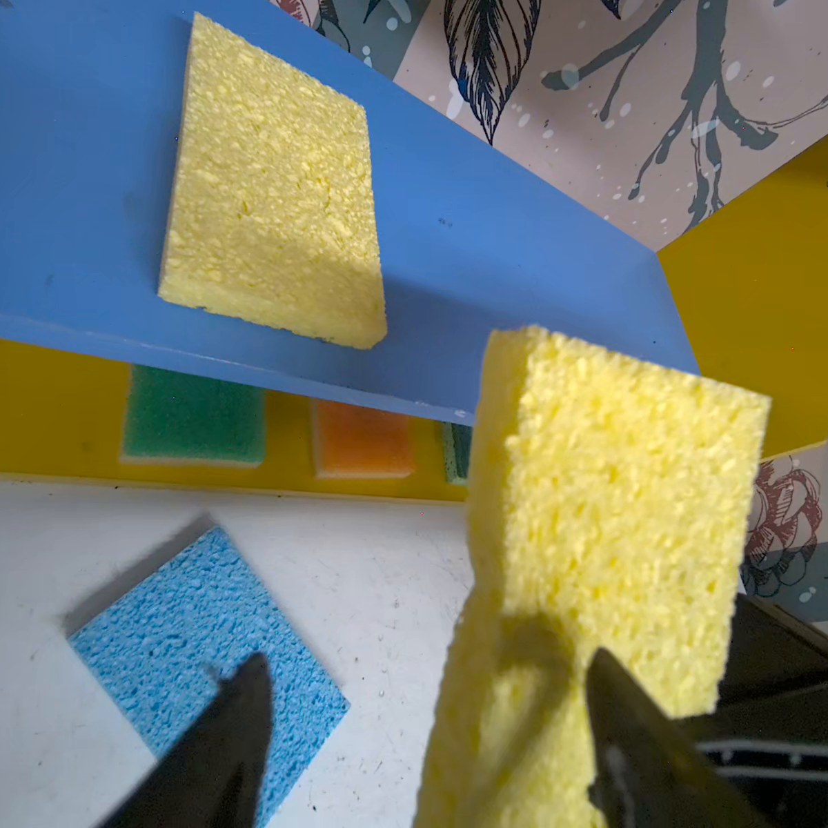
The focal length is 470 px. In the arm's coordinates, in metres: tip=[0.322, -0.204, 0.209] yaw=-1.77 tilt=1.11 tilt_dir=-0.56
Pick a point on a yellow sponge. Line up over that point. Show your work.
Yellow sponge: pixel (616, 450)
Where the gripper would land: (310, 681)
Error right in the picture ≈ 0.027 m
Error up in the picture ≈ 0.040 m
Picture right, in the arm's axes = (cos(yaw), sin(yaw)) = (cos(-1.77), sin(-1.77)) = (-0.198, -0.980)
Picture up, in the arm's axes = (-sin(yaw), cos(yaw)) = (0.980, -0.198)
Move = error right × picture right + error up × picture up = 0.027 × (-0.198, -0.980) + 0.040 × (0.980, -0.198) = (0.034, -0.034) m
New position = tip + move = (0.322, -0.204) + (0.034, -0.034) = (0.356, -0.238) m
Distance to move = √(0.034² + (-0.034)²) = 0.048 m
Lined up to begin with (within 0.02 m)? 0.048 ≥ 0.02, so no
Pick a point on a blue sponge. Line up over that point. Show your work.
Blue sponge: pixel (183, 628)
Where the gripper would land: (310, 681)
Error right in the picture ≈ -0.012 m
Error up in the picture ≈ 0.024 m
Picture right, in the arm's axes = (cos(yaw), sin(yaw)) = (cos(-1.77), sin(-1.77)) = (-0.198, -0.980)
Picture up, in the arm's axes = (-sin(yaw), cos(yaw)) = (0.980, -0.198)
Move = error right × picture right + error up × picture up = -0.012 × (-0.198, -0.980) + 0.024 × (0.980, -0.198) = (0.026, 0.007) m
New position = tip + move = (0.322, -0.204) + (0.026, 0.007) = (0.348, -0.197) m
Distance to move = √(0.026² + 0.007²) = 0.027 m
Lined up to begin with (within 0.02 m)? 0.027 ≥ 0.02, so no
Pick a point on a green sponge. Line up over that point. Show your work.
Green sponge: pixel (192, 418)
Where the gripper would land: (310, 681)
Error right in the picture ≈ -0.035 m
Error up in the picture ≈ 0.117 m
Picture right, in the arm's axes = (cos(yaw), sin(yaw)) = (cos(-1.77), sin(-1.77)) = (-0.198, -0.980)
Picture up, in the arm's axes = (-sin(yaw), cos(yaw)) = (0.980, -0.198)
Move = error right × picture right + error up × picture up = -0.035 × (-0.198, -0.980) + 0.117 × (0.980, -0.198) = (0.122, 0.011) m
New position = tip + move = (0.322, -0.204) + (0.122, 0.011) = (0.444, -0.193) m
Distance to move = √(0.122² + 0.011²) = 0.122 m
Lined up to begin with (within 0.02 m)? 0.122 ≥ 0.02, so no
